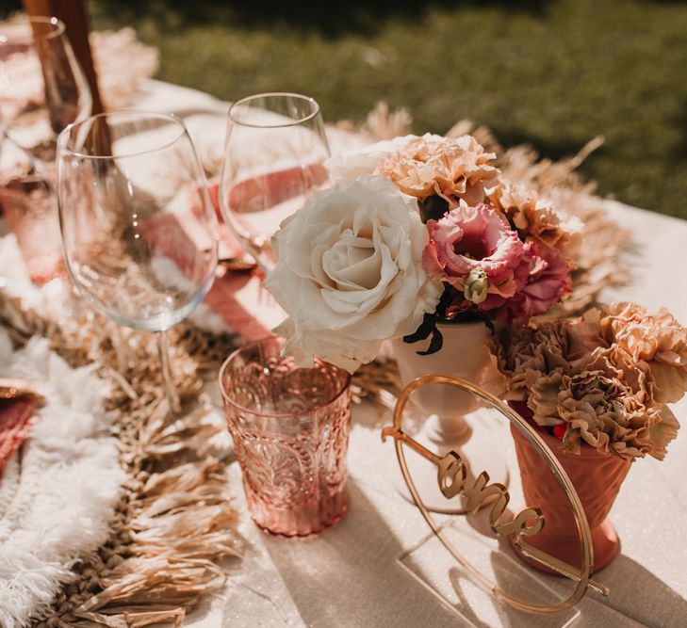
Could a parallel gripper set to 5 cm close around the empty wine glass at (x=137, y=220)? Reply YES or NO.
NO
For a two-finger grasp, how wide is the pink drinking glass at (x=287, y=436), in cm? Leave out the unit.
6.7
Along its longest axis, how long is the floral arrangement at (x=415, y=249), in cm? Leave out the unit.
15.7
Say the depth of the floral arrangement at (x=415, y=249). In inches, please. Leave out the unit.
23.4
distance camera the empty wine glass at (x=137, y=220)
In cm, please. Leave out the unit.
72.7
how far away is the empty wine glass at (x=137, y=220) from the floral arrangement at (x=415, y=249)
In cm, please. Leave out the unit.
20.7
